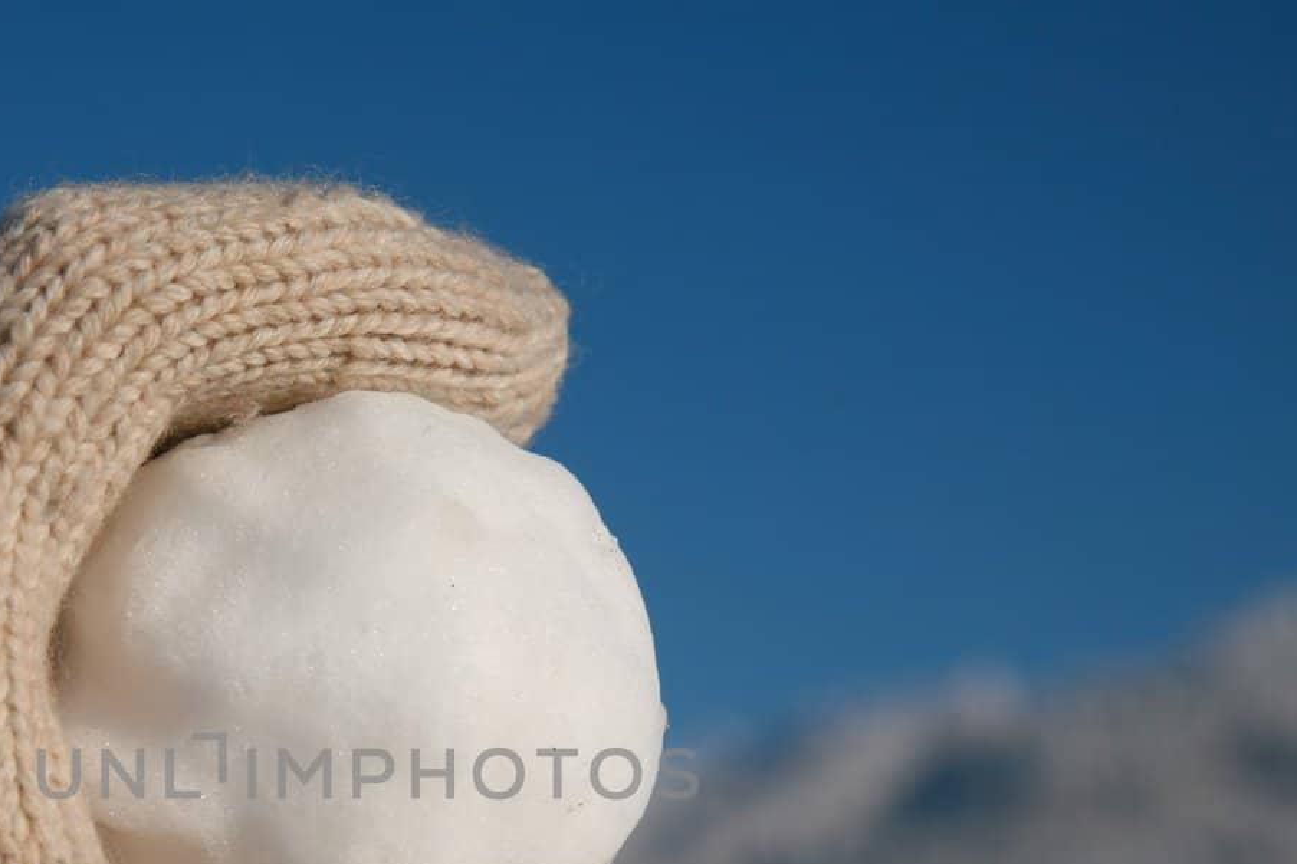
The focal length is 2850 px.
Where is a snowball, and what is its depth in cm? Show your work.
Position in the image: (354, 683)
Endpoints: (36, 766), (644, 614)
Size in the image = √((644 - 36)² + (766 - 614)²) = 627 px
Physical size ≈ 7.3 cm
Distance = focal length × physical size / size in the image = 2850 × 7.3 / 627 = 33.2 cm
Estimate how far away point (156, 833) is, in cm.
33.3
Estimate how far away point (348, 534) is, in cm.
33.0
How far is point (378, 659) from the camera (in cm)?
32.7
